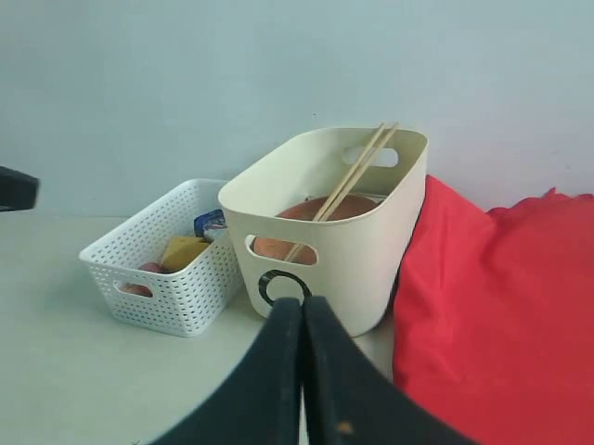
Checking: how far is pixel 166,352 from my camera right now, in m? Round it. Maybe 0.48m.
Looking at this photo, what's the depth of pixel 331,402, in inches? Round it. Its depth is about 3in.
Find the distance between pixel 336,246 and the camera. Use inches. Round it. Depth: 16in.
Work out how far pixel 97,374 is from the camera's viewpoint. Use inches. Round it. Its depth is about 19in.
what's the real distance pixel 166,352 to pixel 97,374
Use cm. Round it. Best guess: 7cm.
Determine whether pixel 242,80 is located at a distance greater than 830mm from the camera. No
